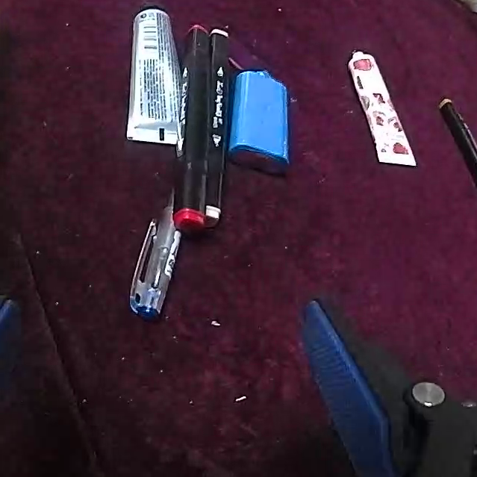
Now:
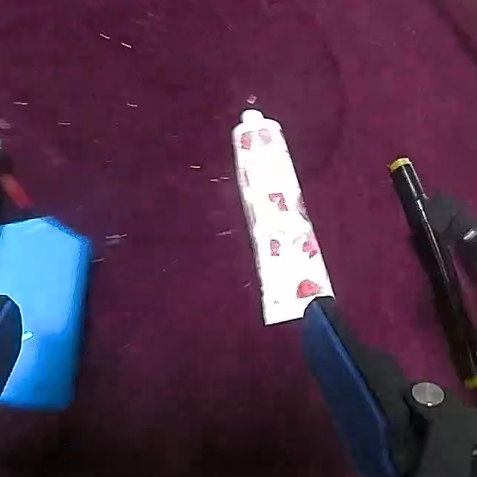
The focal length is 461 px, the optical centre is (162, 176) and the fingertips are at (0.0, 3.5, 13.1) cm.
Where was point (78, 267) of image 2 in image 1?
[284, 100]
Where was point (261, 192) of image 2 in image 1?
[368, 92]
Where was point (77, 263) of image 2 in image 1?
[283, 97]
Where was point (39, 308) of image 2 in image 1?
[269, 113]
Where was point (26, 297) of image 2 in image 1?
[262, 105]
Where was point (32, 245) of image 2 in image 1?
[260, 82]
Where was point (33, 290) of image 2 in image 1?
[264, 105]
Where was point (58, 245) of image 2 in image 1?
[274, 85]
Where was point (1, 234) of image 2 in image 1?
[241, 76]
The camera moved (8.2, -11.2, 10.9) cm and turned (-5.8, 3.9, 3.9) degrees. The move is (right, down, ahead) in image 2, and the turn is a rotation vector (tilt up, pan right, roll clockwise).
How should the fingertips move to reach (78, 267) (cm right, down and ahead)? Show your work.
Match in image 1: (284, 100)
Lens distortion: small
Corrected for the turn = (284, 100) rotated by (5.8, -3.9, -3.9) degrees = (246, 45)
Parallax in y = 45 - 267 = -222 px
Pixels from centre = 45 - 176 = -131 px
Depth = (focal length × move down - pixels from centre × move ahead) / parallax = (461 × (-11.2) - (-131) × 10.9) / (-222) = (-5163.2 - (-1427.9)) / (-222) = -3735.3 / (-222) = 16.8 cm
Right of the camera = (x - centre x) × depth / focal length = (78 - 162) × 16.8 / 461 = -3.1 cm
Down from the camera = (y - centre y) × depth / focal length = (267 - 176) × 16.8 / 461 = 3.3 cm
Offset = (right, down, depth) - fingertips = (-3.1, 3.3, 16.8) - (0.0, 3.5, 13.1) = (-3.1, -0.2, 3.7) cm
Between the fingers? no
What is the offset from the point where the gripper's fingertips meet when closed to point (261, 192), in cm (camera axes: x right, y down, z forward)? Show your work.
Match in image 1: (368, 92)
Lens distortion: too large to triangulate
Depth by eye ≈ 20.9 cm
Right of the camera = (x - centre x) × depth / focal length = (261 - 162) × 20.9 / 461 = 4.5 cm
Down from the camera = (y - centre y) × depth / focal length = (192 - 176) × 20.9 / 461 = 0.7 cm
Offset = (right, down, depth) - fingertips = (4.5, 0.7, 20.9) - (0.0, 3.5, 13.1) = (4.5, -2.8, 7.8) cm
Between the fingers? no
